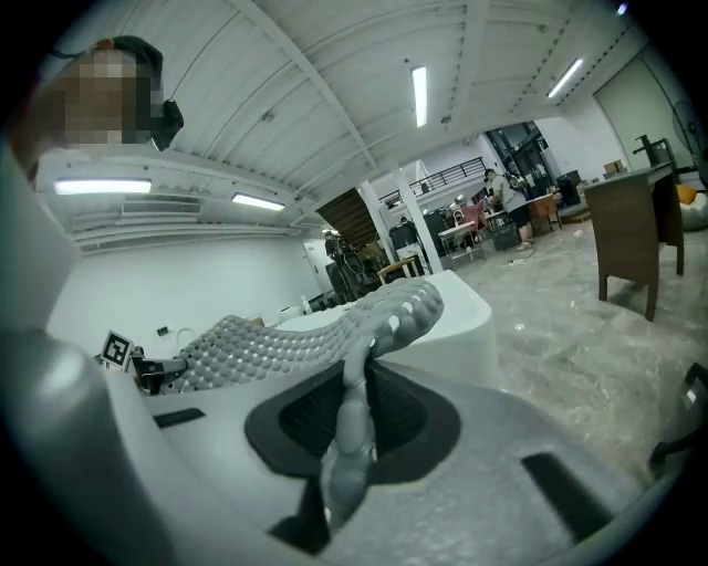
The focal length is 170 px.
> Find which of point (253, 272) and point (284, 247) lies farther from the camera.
Point (284, 247)
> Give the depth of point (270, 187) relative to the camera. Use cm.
About 257 cm
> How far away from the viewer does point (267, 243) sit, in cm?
About 415 cm
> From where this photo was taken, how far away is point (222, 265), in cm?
About 295 cm
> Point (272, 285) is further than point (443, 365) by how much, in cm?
About 359 cm
